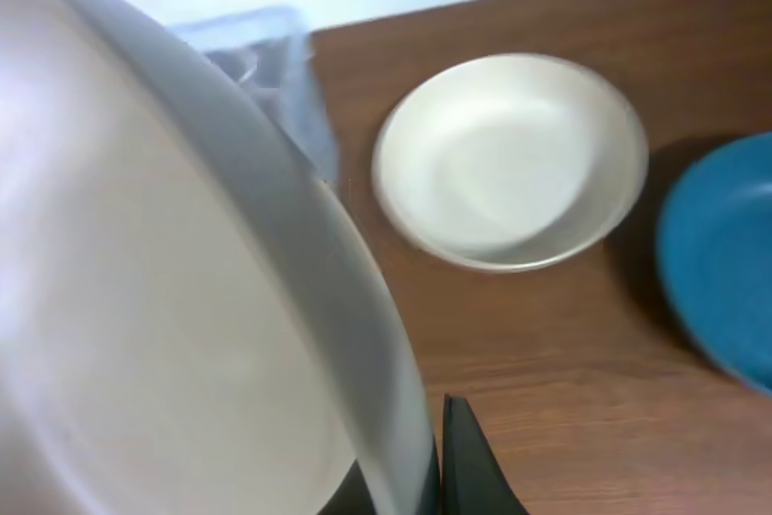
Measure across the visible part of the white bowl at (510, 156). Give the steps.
Actual size ≈ 20.6 cm
Edges: (374, 162), (645, 162)
Size in the image = 645 − 374 = 271 px
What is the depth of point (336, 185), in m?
0.445
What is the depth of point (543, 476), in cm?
31.1
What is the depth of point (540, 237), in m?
0.381
